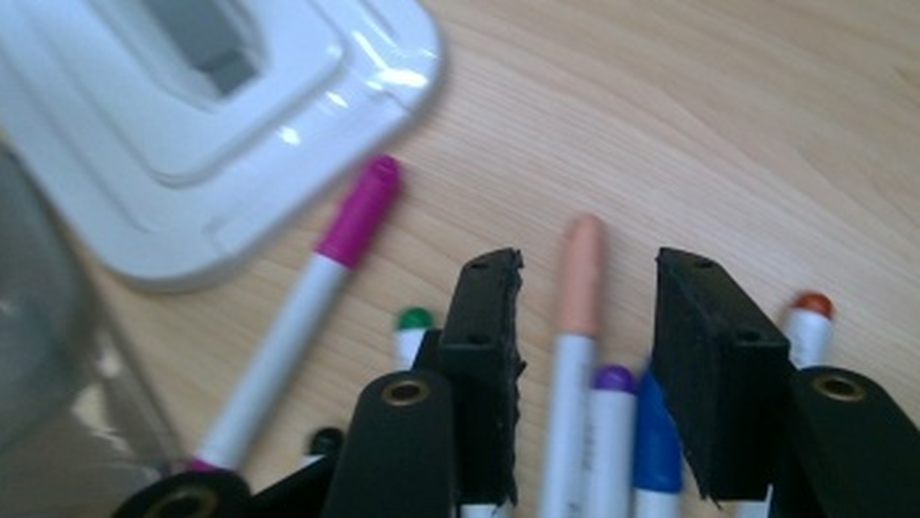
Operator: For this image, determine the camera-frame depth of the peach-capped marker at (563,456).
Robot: The camera is 19.3 cm from the peach-capped marker at (563,456).
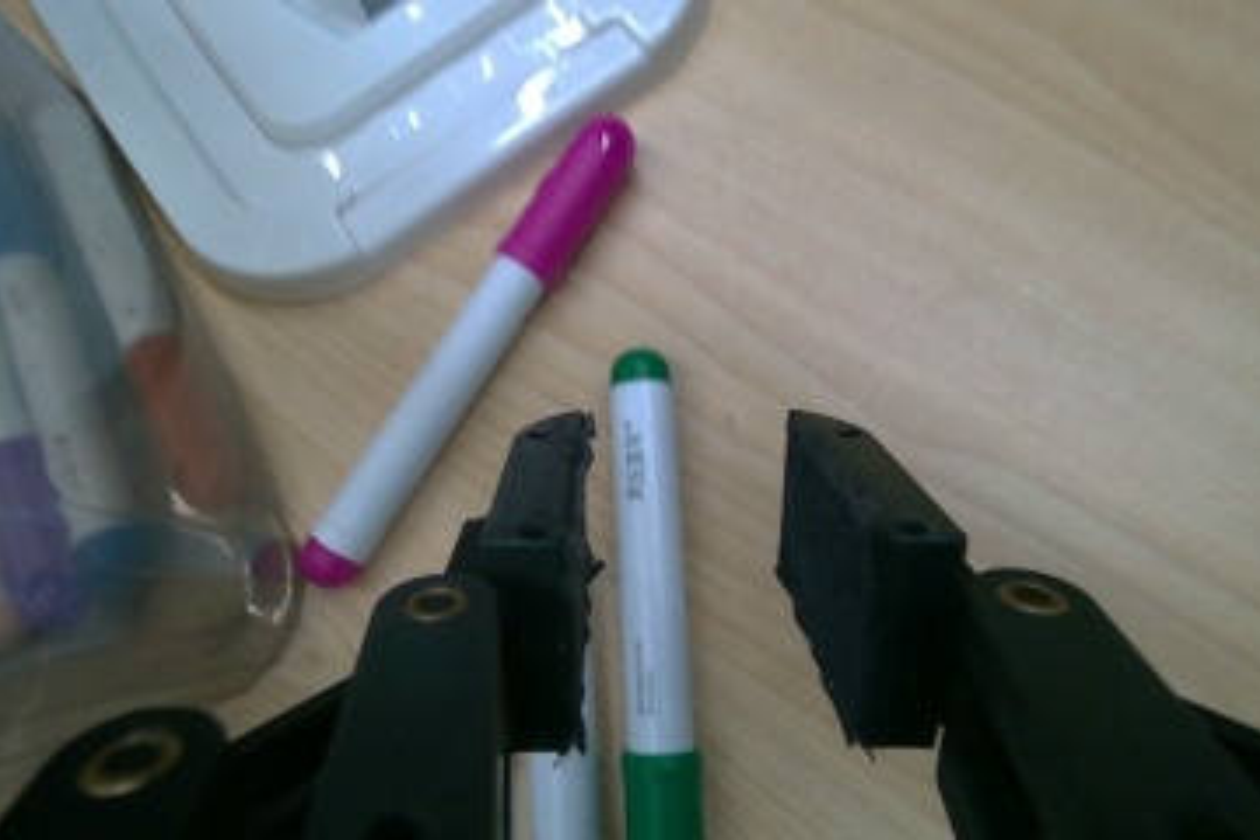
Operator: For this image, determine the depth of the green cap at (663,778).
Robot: The camera is 15.6 cm from the green cap at (663,778).
